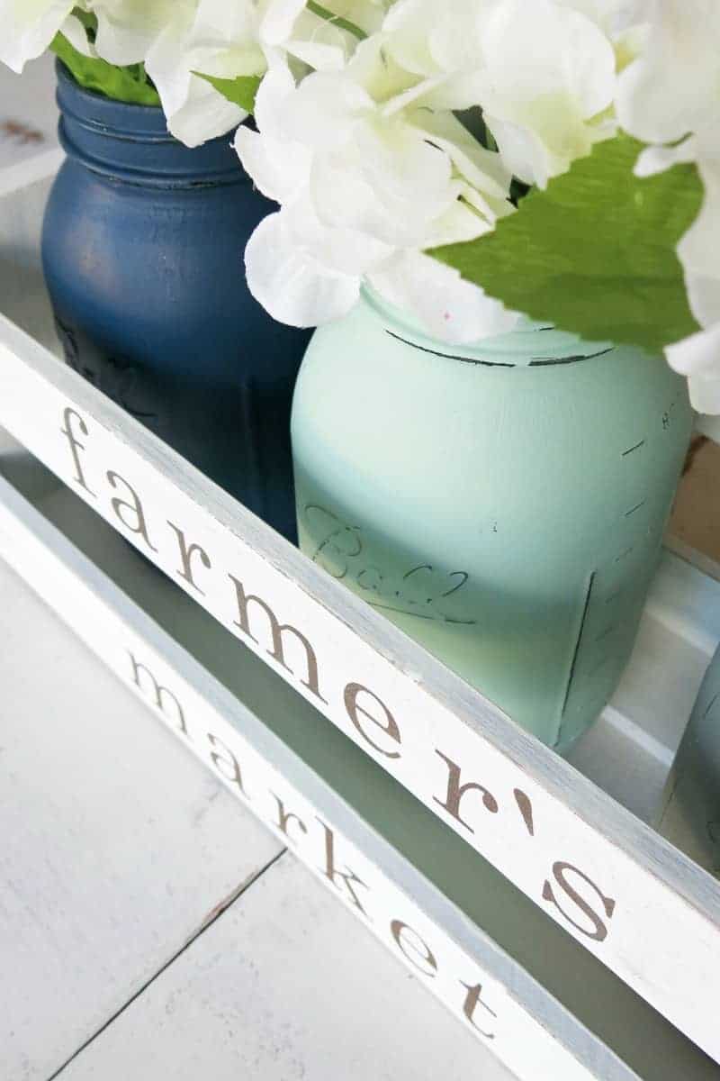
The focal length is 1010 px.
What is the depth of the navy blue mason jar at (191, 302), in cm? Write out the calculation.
Edges: (58, 63), (296, 540)
True span ≈ 15.5 cm
Span in pixels = √((296 - 58)² + (540 - 63)²) = 533 px
Depth = focal length · true span / span in pixels = 1010 · 15.5 / 533 = 29.4 cm
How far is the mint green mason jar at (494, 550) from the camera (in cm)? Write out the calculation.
Edges: (655, 356), (548, 747)
True span ≈ 9.5 cm
Span in pixels = √((655 - 548)² + (747 - 356)²) = 405 px
Depth = focal length · true span / span in pixels = 1010 · 9.5 / 405 = 23.7 cm
